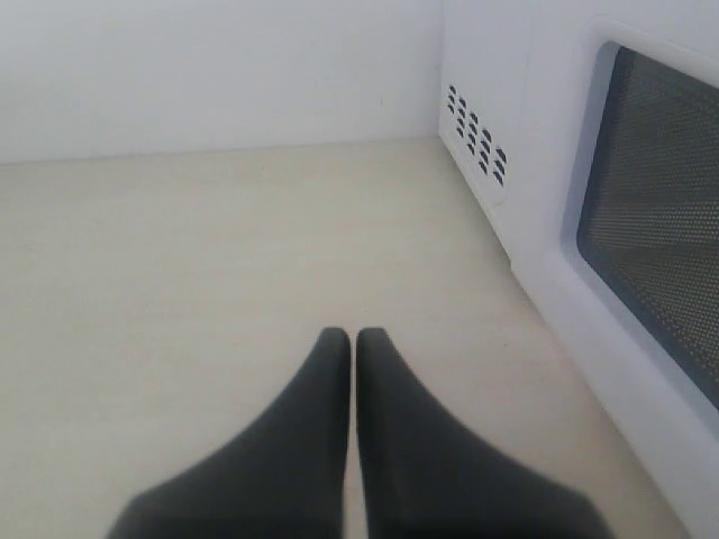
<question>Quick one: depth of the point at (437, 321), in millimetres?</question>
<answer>approx. 394 millimetres</answer>
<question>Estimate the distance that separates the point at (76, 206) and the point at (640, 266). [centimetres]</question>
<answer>approx. 50.0 centimetres</answer>
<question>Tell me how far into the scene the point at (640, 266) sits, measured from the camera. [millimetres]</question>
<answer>approx. 292 millimetres</answer>
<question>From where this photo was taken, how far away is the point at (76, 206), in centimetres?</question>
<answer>approx. 55.1 centimetres</answer>
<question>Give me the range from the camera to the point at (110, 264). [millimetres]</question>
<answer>approx. 466 millimetres</answer>
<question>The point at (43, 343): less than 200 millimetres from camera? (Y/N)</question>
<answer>N</answer>
